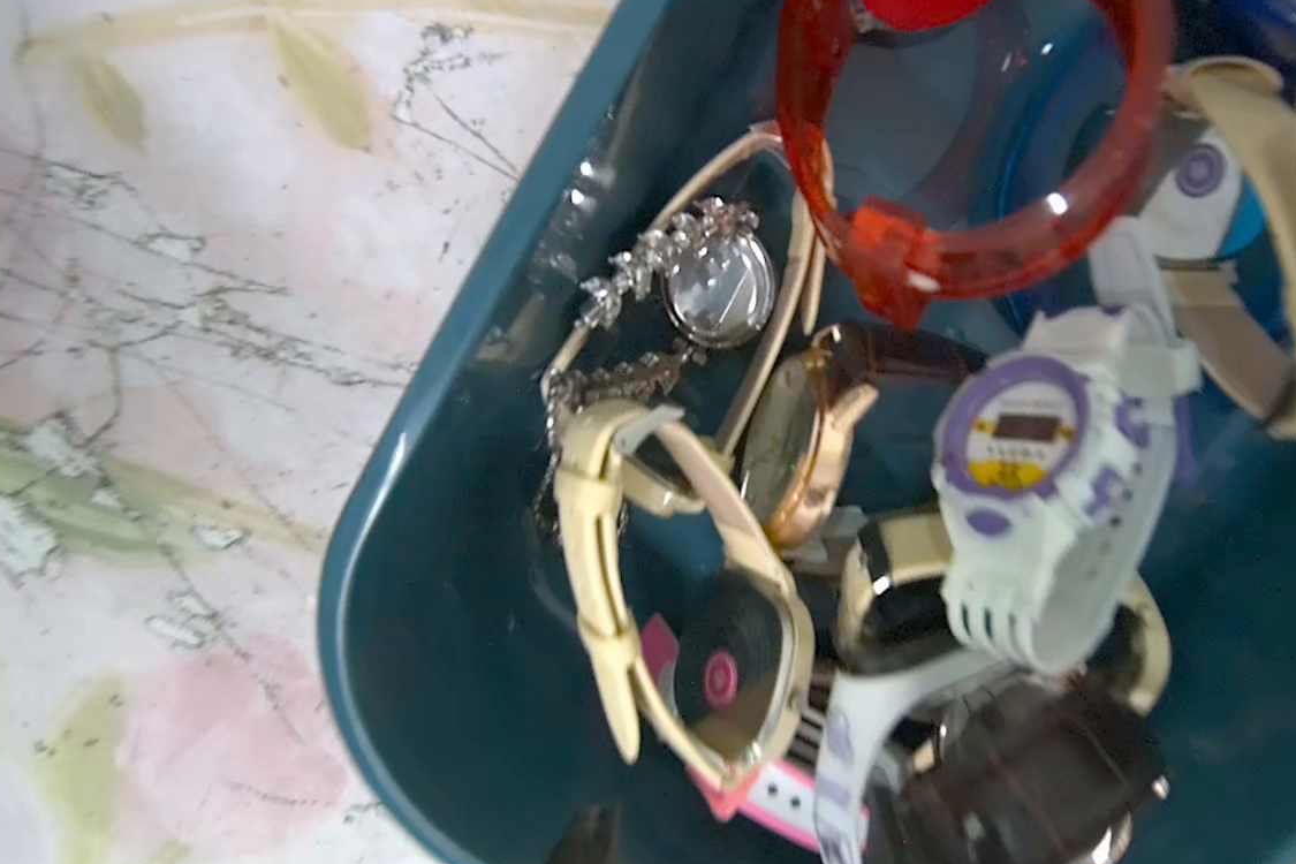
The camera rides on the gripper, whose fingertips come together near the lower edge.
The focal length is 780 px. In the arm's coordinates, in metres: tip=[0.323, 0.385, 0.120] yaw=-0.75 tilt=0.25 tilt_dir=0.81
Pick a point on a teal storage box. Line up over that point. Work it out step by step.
Teal storage box: at (421, 645)
Where the gripper would land: (739, 608)
Offset right in the picture ≈ -0.063 m
Offset up in the picture ≈ -0.004 m
Picture right, in the arm's axes = (cos(yaw), sin(yaw)) = (cos(-0.75), sin(-0.75)) = (0.732, -0.682)
Picture up, in the arm's axes = (-sin(yaw), cos(yaw)) = (0.682, 0.732)
Move = offset right × picture right + offset up × picture up = -0.063 × (0.732, -0.682) + (-0.004) × (0.682, 0.732) = (-0.049, 0.040) m
New position = tip + move = (0.323, 0.385) + (-0.049, 0.040) = (0.274, 0.425) m
Length of the move = √((-0.049)² + 0.040²) = 0.063 m
Lined up to begin with (within 0.02 m)? 0.063 ≥ 0.02, so no
